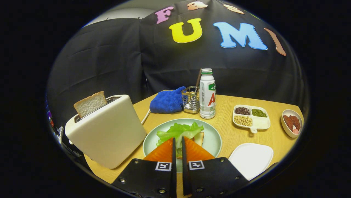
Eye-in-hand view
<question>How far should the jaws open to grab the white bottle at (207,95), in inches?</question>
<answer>The physical width of the white bottle at (207,95) comes out to 2.3 inches.</answer>
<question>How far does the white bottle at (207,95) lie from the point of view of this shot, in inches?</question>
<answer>The white bottle at (207,95) appears at a camera distance of 11.5 inches.</answer>
